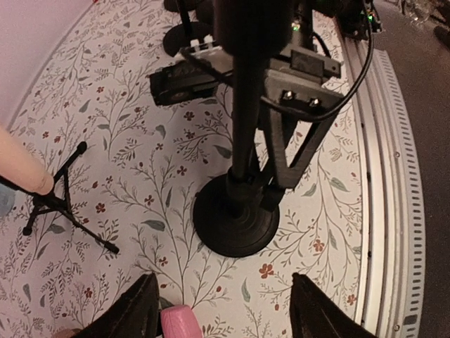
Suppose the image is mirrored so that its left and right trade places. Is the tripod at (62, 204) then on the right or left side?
Right.
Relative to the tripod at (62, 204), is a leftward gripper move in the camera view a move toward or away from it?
Toward.
